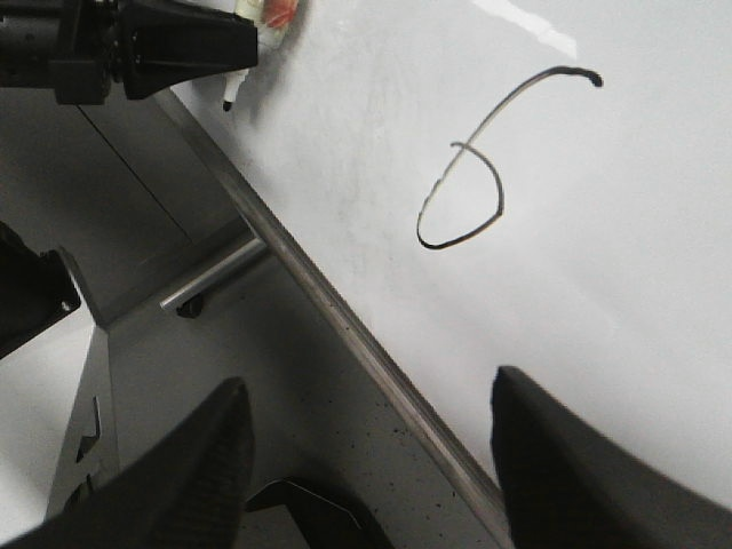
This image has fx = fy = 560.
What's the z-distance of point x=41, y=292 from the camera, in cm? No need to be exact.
49 cm
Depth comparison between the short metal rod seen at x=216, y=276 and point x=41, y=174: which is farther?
the short metal rod seen at x=216, y=276
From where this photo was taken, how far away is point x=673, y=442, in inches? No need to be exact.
8 in
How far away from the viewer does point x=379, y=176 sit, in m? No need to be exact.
0.30 m
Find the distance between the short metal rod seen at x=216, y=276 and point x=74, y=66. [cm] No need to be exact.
129 cm
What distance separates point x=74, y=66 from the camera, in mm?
242 mm
